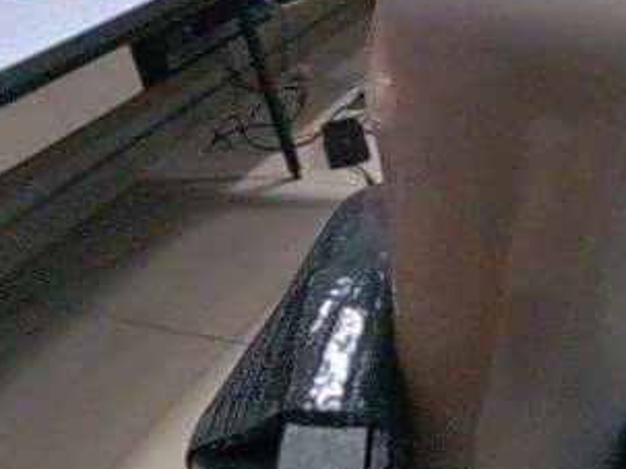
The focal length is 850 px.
Question: How far does point (333, 279) lie from the point of view of this shot? Use millimetres.
Answer: 74mm

Question: How far does point (490, 399) lie from the point of view of this shot? Use millimetres.
Answer: 60mm

Question: How far does point (29, 77) lie from the point of view of this shot? Use millimetres.
Answer: 645mm

Question: How far does point (616, 38) lie from the point of view of this shot? Use millimetres.
Answer: 52mm

Question: How far does point (296, 325) lie from the point of view of this shot? Use millimetres.
Answer: 72mm

Question: How far does point (401, 420) lie from the point of view of this shot? Use millimetres.
Answer: 67mm

Question: What is the distance between point (296, 325) and point (470, 395), measured point to point? Use millimetres.
Answer: 17mm

